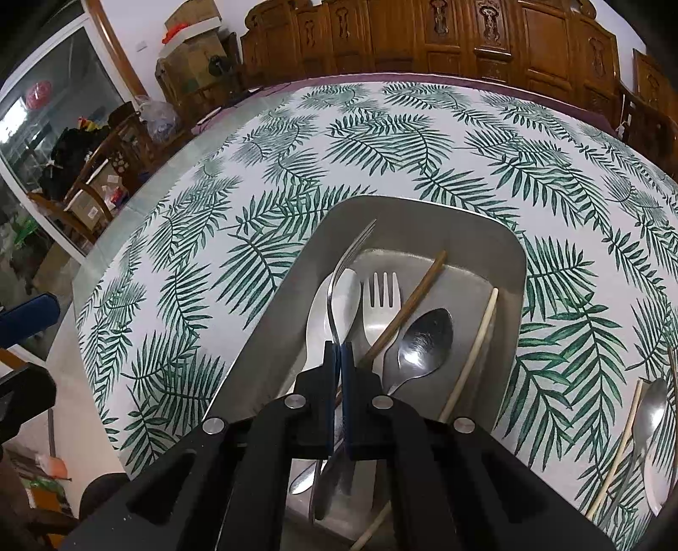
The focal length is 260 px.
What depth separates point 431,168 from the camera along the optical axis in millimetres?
248

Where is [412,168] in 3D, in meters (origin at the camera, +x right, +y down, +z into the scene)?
(0.081, -0.126, 0.254)

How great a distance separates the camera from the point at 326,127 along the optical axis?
1.175ft

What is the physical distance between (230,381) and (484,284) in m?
0.17

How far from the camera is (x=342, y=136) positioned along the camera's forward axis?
334mm

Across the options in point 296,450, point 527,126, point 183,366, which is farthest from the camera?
point 527,126

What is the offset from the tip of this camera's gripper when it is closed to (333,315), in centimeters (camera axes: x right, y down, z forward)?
(-0.4, -1.8, 2.7)

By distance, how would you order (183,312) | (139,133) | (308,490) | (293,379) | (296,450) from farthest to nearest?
1. (139,133)
2. (183,312)
3. (293,379)
4. (308,490)
5. (296,450)

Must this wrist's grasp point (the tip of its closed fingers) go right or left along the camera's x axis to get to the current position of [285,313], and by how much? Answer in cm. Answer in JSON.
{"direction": "left", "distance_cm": 3.1}

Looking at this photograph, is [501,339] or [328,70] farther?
[328,70]

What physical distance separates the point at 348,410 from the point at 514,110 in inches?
20.36

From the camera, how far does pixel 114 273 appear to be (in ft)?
1.07

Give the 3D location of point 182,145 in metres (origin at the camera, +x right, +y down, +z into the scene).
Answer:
(-1.018, -0.918, 1.303)

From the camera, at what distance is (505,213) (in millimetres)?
194

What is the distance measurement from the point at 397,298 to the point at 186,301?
8.01 inches

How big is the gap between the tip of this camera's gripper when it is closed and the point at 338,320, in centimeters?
3.1

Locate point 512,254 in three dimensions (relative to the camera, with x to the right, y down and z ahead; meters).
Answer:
(0.099, -0.018, 0.123)

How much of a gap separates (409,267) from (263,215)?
0.559 feet

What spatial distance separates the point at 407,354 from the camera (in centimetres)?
14.3

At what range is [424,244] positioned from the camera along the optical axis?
0.570 feet

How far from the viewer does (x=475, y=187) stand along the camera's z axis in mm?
219

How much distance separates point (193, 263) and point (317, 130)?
28.0cm

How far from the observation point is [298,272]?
15.1 centimetres

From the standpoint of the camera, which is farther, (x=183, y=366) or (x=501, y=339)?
(x=183, y=366)

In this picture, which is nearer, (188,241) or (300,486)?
(300,486)

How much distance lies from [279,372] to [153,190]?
1.899 ft

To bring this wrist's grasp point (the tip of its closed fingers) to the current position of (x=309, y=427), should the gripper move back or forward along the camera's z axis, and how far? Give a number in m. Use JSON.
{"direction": "back", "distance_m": 0.058}
